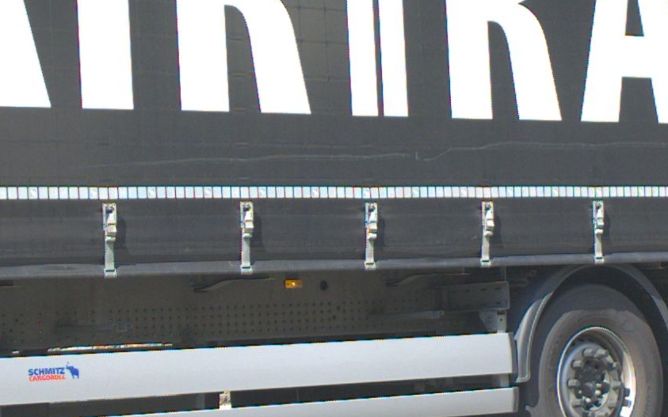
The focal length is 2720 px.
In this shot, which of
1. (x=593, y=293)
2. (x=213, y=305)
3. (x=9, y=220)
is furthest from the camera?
(x=593, y=293)

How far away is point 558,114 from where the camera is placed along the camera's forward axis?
1379 centimetres

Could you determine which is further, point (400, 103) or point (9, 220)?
point (400, 103)

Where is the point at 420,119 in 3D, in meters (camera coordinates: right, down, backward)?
(0.41, -0.43, -13.13)

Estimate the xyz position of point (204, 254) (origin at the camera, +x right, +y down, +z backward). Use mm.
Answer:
(-585, 205, -12201)

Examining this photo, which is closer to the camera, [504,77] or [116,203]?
[116,203]

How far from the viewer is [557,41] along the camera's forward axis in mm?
13794

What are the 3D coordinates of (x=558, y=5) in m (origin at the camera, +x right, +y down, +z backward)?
(1.13, -1.02, -13.78)

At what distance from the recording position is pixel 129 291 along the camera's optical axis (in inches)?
499

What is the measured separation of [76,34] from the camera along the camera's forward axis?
462 inches

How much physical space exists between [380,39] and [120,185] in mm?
1724

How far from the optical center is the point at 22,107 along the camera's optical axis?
1164 centimetres

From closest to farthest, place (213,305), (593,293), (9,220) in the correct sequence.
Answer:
(9,220)
(213,305)
(593,293)

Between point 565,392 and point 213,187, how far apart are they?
246 centimetres

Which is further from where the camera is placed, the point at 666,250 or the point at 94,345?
the point at 666,250

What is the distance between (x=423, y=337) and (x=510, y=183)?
3.41ft

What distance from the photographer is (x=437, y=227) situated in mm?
13059

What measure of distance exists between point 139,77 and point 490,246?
220 centimetres

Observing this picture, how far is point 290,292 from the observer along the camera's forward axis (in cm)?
1328

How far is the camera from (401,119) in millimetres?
13111

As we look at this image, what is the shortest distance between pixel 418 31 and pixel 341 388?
5.80 feet

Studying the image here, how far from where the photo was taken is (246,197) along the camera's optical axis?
12.4 meters

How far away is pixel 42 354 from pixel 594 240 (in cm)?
318
